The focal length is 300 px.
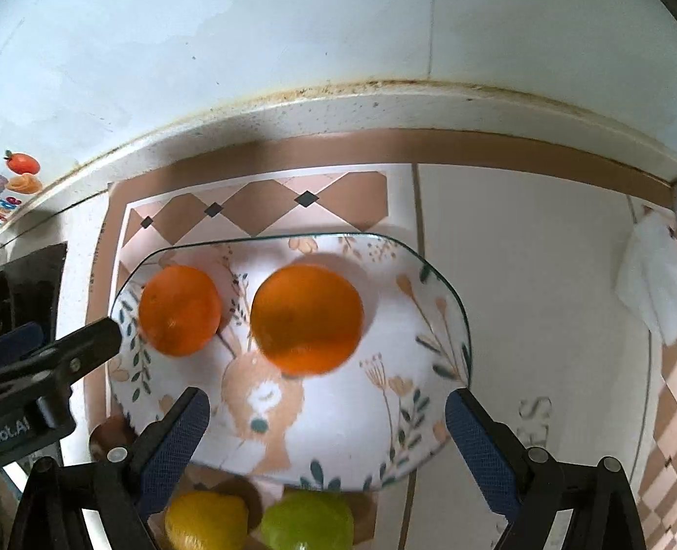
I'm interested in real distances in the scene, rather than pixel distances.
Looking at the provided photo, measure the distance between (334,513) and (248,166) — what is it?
0.269m

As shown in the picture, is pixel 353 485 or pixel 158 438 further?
pixel 353 485

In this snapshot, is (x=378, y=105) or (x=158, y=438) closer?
(x=158, y=438)

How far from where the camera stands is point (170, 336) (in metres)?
0.169

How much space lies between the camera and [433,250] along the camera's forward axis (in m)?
0.202

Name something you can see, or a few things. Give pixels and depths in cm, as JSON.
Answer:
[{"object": "yellow lemon", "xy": [206, 527], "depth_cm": 13.2}]

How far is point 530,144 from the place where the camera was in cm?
20.8

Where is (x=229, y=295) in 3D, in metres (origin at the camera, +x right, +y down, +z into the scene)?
(-0.079, 0.014, 0.210)

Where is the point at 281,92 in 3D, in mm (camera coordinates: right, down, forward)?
(-42, -144, 204)

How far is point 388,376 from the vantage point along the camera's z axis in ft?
0.589

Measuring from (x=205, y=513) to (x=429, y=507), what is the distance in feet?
0.514

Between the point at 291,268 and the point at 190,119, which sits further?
the point at 190,119

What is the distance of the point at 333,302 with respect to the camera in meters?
0.151

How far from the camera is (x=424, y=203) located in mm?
211

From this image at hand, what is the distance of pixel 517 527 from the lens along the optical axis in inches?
1.53

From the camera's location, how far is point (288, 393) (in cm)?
18.7

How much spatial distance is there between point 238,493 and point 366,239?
0.211 metres

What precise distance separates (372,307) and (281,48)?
187 millimetres
